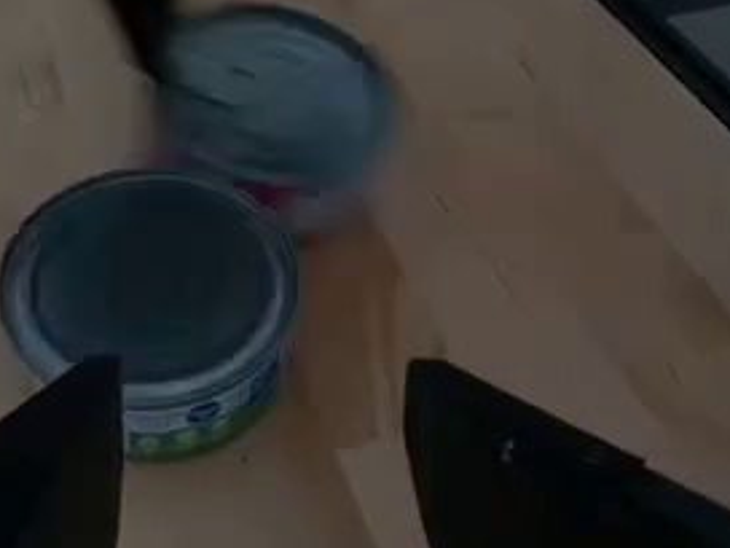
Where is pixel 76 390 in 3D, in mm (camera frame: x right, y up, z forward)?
(-30, -12, 89)

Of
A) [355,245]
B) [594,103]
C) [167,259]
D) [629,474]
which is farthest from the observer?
[594,103]

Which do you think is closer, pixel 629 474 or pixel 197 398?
pixel 629 474

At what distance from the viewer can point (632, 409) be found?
0.918 feet

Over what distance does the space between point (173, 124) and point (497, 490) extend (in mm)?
234

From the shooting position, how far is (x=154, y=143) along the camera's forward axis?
12.77 inches

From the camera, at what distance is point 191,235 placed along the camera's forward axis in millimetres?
256

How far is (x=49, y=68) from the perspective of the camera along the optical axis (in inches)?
13.58

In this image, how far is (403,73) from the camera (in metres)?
0.370

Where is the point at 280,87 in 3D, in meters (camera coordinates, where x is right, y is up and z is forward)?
(-0.030, 0.065, 0.303)

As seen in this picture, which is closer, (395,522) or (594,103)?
(395,522)

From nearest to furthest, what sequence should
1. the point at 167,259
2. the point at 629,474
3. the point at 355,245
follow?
the point at 629,474
the point at 167,259
the point at 355,245

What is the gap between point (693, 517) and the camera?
0.240 ft

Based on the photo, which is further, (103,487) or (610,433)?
(610,433)

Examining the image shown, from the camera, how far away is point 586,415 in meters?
0.276

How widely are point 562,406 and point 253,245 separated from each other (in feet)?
0.343

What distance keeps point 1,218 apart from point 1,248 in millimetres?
14

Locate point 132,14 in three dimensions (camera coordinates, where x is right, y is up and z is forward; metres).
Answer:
(-0.073, 0.083, 0.266)

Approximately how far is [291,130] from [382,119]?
3.2 centimetres

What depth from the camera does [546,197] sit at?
13.11 inches

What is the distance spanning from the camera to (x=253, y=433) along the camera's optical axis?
0.254m

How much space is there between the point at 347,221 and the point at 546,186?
7.7 cm

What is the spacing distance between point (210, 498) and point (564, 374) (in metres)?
0.116
